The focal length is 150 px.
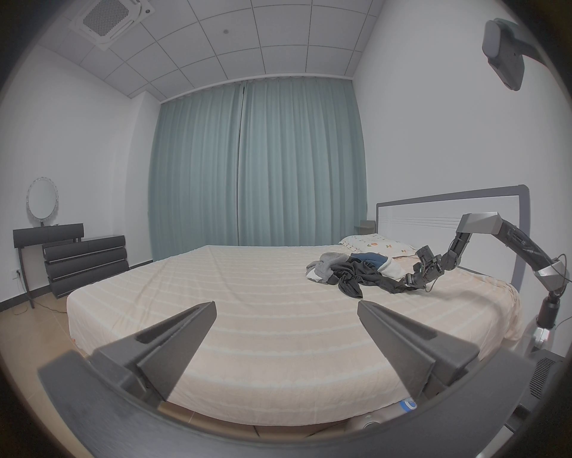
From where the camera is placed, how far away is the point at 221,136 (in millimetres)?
1881

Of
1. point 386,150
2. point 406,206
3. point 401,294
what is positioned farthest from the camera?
point 386,150

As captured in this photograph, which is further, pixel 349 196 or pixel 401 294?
pixel 349 196

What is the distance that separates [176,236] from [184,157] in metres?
1.185

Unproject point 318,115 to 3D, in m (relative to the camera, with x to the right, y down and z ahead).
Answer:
(0.461, -1.548, 1.817)

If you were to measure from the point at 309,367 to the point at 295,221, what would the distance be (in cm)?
172.6

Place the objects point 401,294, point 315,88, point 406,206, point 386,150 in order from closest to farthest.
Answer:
1. point 401,294
2. point 406,206
3. point 386,150
4. point 315,88

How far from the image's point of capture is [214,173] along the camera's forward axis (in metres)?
1.925

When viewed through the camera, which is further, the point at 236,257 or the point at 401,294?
the point at 236,257

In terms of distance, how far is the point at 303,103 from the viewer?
180.8 cm

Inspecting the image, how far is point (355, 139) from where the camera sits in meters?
1.827

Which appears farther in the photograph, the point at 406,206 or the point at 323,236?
the point at 323,236

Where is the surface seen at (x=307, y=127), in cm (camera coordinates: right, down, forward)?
(30.1, -134.5, 183.8)

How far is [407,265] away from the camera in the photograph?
0.810 meters

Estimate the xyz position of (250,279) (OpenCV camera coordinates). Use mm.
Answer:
(-171, 258, 742)

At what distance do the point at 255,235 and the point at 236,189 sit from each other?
0.648 metres

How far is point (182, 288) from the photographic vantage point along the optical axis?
59.8 cm

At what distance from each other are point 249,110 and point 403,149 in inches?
78.37

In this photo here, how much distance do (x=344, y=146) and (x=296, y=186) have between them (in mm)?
873

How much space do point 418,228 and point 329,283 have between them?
34.92 inches

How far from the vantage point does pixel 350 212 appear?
1935mm

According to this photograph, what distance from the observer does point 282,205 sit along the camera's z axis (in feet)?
6.322

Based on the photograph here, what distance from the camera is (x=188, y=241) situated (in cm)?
201.5
